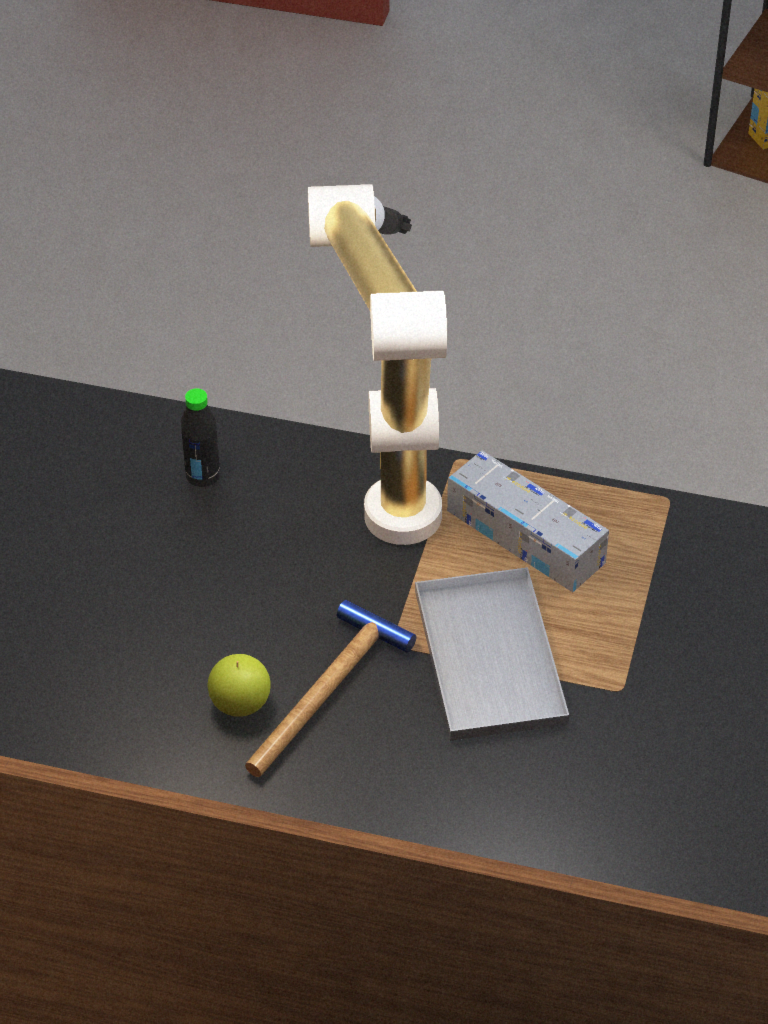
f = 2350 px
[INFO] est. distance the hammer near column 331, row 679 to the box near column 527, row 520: 0.36 m
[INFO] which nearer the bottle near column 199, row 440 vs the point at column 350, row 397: the bottle near column 199, row 440
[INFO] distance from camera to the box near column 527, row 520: 3.19 m
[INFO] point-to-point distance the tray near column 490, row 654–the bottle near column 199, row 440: 0.51 m
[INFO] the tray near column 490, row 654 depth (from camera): 3.12 m
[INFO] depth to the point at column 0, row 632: 3.15 m
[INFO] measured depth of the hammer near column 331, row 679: 3.06 m
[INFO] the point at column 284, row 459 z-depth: 3.37 m
